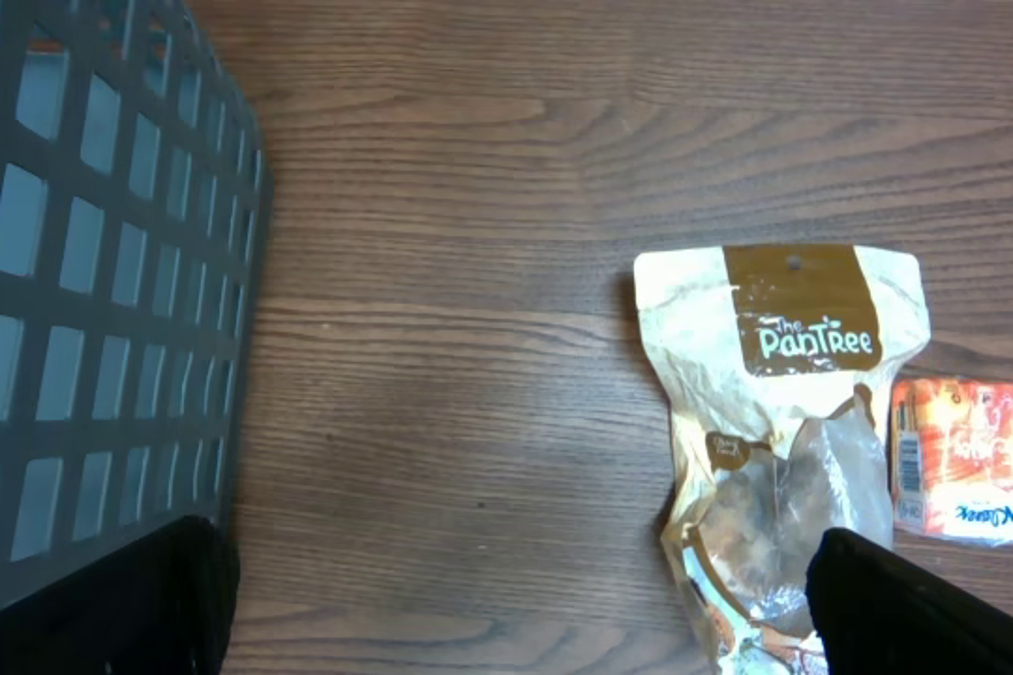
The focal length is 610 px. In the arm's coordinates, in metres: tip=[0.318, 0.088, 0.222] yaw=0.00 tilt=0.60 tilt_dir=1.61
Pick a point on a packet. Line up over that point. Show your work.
Packet: at (961, 462)
Spot straight below the gripper: (527, 465)
Offset right in the picture ≈ 0.208 m
Offset up in the picture ≈ 0.004 m
Picture right, in the arm's axes = (cos(yaw), sin(yaw)) = (cos(0.00), sin(0.00)) = (1.000, 0.000)
Picture up, in the arm's axes = (-sin(yaw), cos(yaw)) = (0.000, 1.000)
Move = offset right · picture right + offset up · picture up = 0.208 · (1.000, 0.000) + 0.004 · (0.000, 1.000) = (0.208, 0.004) m
Goal = tip + move = (0.318, 0.088) + (0.208, 0.004) = (0.526, 0.092) m
Length of the move = √(0.208² + 0.004²) = 0.208 m
Lined up before moving (within 0.02 m)? 0.208 ≥ 0.02, so no
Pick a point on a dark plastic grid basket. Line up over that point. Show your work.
Dark plastic grid basket: at (94, 177)
Spot straight below the gripper: (527, 465)
Offset right in the picture ≈ -0.125 m
Offset up in the picture ≈ 0.090 m
Picture right, in the arm's axes = (cos(yaw), sin(yaw)) = (cos(0.00), sin(0.00)) = (1.000, 0.000)
Picture up, in the arm's axes = (-sin(yaw), cos(yaw)) = (0.000, 1.000)
Move = offset right · picture right + offset up · picture up = -0.125 · (1.000, 0.000) + 0.090 · (0.000, 1.000) = (-0.125, 0.090) m
Goal = tip + move = (0.318, 0.088) + (-0.125, 0.090) = (0.193, 0.178) m
Length of the move = √((-0.125)² + 0.090²) = 0.154 m
Lined up before moving (within 0.02 m)? 0.154 ≥ 0.02, so no
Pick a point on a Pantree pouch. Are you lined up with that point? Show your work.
Pantree pouch: at (783, 327)
Spot straight below the gripper: (527, 465)
Offset right in the picture ≈ 0.118 m
Offset up in the picture ≈ 0.066 m
Picture right, in the arm's axes = (cos(yaw), sin(yaw)) = (cos(0.00), sin(0.00)) = (1.000, 0.000)
Picture up, in the arm's axes = (-sin(yaw), cos(yaw)) = (0.000, 1.000)
Move = offset right · picture right + offset up · picture up = 0.118 · (1.000, 0.000) + 0.066 · (0.000, 1.000) = (0.118, 0.066) m
Goal = tip + move = (0.318, 0.088) + (0.118, 0.066) = (0.436, 0.154) m
Length of the move = √(0.118² + 0.066²) = 0.135 m
Lined up (within 0.02 m)? 0.135 ≥ 0.02, so no
